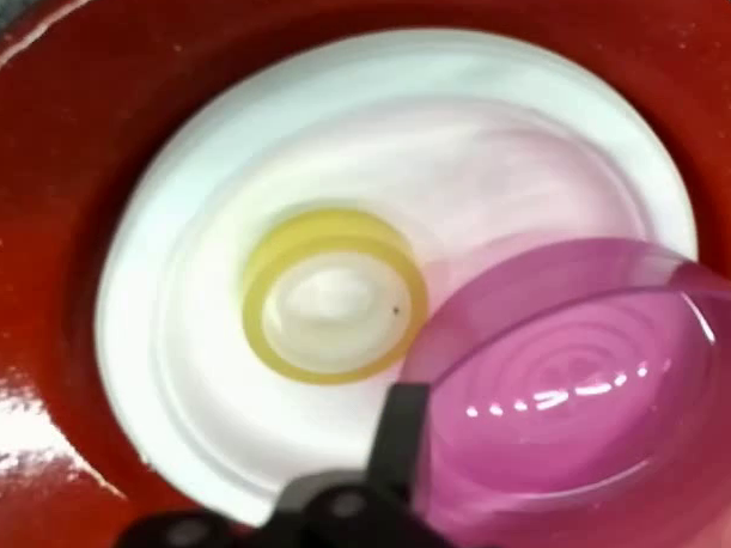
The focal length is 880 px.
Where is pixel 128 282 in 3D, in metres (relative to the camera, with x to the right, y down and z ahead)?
(-0.054, 0.002, 0.218)

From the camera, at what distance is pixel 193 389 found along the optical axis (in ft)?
0.800

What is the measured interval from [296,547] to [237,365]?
133mm

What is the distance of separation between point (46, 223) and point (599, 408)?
0.151m

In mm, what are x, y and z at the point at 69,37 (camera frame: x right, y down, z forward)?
(-56, -46, 185)

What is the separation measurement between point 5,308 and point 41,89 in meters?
0.059

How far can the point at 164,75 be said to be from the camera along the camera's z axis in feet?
0.642

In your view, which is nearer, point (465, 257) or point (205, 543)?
point (205, 543)

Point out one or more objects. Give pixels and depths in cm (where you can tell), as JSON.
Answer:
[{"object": "white plate", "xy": [451, 67], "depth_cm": 19.1}, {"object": "red plate", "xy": [13, 213], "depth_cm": 20.9}, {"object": "yellow ring", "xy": [330, 227]}, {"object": "bowl", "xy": [625, 439], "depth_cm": 25.2}]

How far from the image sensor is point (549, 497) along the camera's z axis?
0.836 feet

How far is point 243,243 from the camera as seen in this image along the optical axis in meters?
0.223

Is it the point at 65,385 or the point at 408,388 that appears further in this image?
the point at 65,385

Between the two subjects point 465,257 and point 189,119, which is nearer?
point 189,119

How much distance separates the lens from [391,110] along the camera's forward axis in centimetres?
20.0

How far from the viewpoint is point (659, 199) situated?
0.726 feet

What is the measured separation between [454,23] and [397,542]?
12.6 cm

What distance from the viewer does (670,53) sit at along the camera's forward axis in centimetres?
20.0

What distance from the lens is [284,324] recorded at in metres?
0.237
